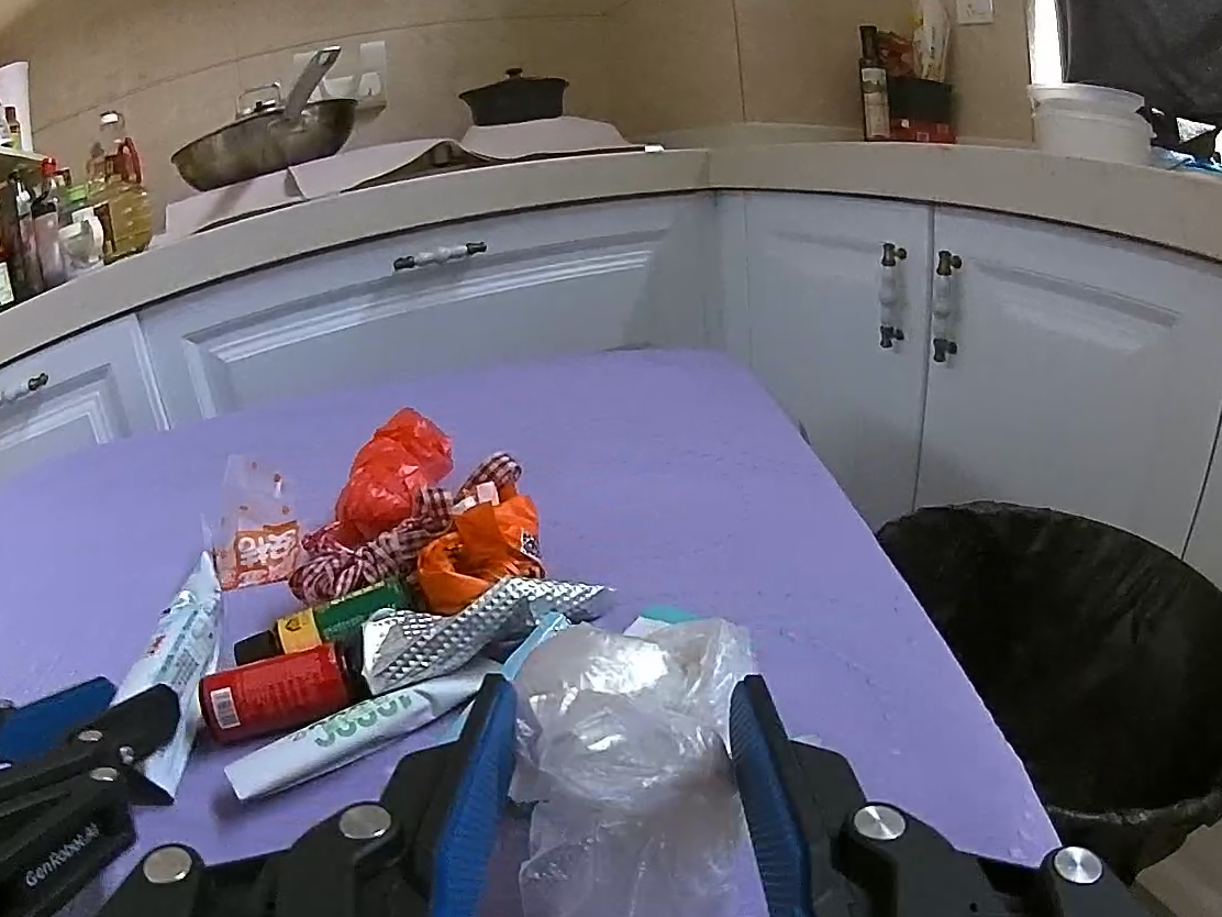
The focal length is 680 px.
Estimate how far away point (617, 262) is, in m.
0.89
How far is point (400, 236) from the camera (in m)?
0.74
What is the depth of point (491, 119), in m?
0.96
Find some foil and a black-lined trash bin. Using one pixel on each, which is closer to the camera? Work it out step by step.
Foil: at (409, 649), depth ≈ 19.7 cm
Black-lined trash bin: at (1135, 693), depth ≈ 33.8 cm
Depths: 19.7 < 33.8
Closer: foil
